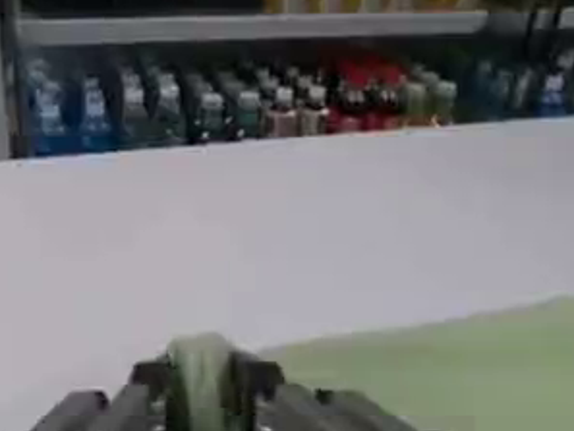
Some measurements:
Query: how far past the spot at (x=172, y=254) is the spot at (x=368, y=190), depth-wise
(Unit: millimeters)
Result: 85 mm
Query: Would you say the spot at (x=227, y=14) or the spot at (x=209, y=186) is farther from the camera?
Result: The spot at (x=227, y=14)
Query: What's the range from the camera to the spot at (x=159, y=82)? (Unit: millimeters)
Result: 1192 mm
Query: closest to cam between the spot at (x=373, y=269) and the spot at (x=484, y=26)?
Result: The spot at (x=373, y=269)
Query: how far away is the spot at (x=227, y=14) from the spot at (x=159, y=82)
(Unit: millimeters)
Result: 188 mm
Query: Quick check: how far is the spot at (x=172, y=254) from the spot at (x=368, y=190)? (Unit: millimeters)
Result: 133 mm
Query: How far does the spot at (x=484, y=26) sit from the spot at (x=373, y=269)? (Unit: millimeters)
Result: 1164 mm
